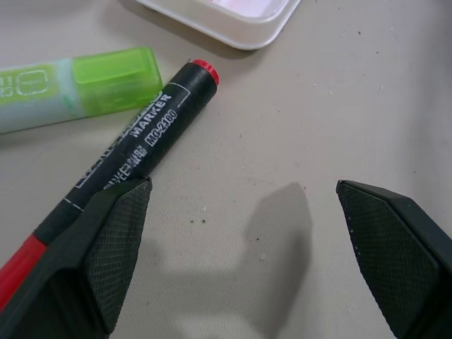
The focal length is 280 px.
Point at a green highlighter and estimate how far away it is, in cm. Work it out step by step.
Pixel: (71, 88)
Endpoints: (72, 58), (82, 117)
Apparent span = √((82 − 72)² + (117 − 58)²) = 60 px
True span ≈ 2.4 cm
Depth = focal length × true span ÷ apparent span = 280 × 2.4 ÷ 60 = 11.2 cm
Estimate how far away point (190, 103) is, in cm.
11.2
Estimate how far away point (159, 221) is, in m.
0.109
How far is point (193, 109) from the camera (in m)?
0.114
